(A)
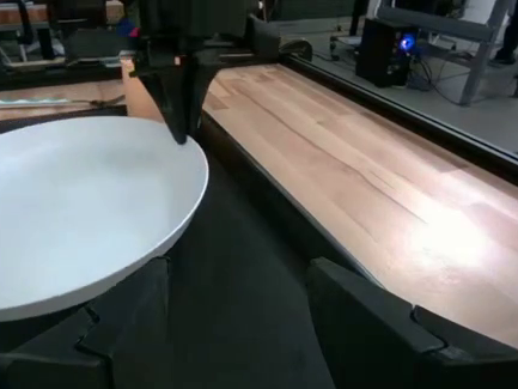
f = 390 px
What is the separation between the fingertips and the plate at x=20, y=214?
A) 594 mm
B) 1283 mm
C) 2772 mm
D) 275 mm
D) 275 mm
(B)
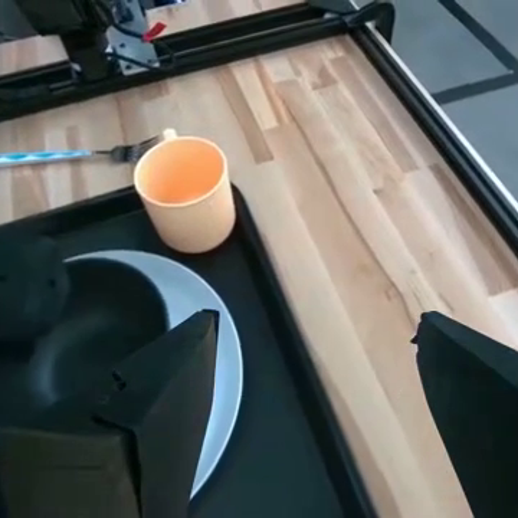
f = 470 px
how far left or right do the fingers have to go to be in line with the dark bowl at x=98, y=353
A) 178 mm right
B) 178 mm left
B) 178 mm left
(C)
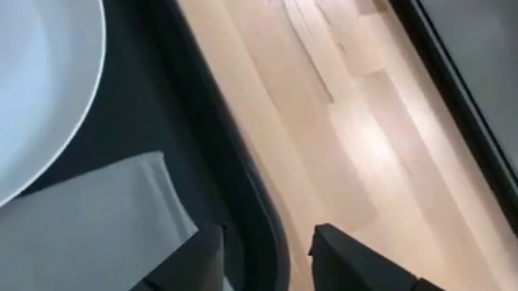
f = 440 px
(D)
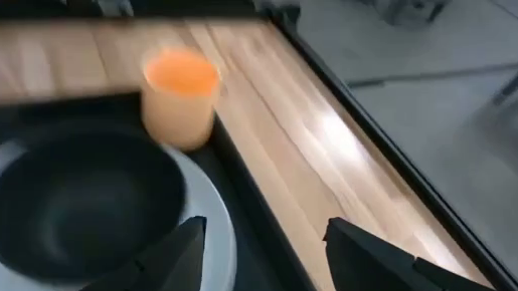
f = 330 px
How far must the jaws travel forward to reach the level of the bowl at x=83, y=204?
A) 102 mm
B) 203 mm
B) 203 mm
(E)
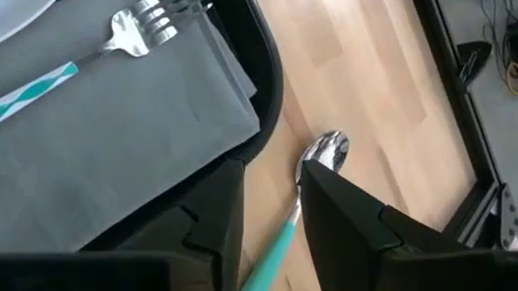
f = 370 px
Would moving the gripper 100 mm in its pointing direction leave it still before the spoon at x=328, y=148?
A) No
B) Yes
B) Yes
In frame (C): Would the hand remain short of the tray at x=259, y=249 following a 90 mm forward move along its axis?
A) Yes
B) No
A) Yes
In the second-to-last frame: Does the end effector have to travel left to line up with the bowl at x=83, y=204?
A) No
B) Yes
B) Yes
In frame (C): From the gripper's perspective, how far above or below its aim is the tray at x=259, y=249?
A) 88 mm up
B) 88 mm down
B) 88 mm down
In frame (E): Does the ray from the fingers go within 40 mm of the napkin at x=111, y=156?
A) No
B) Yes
A) No
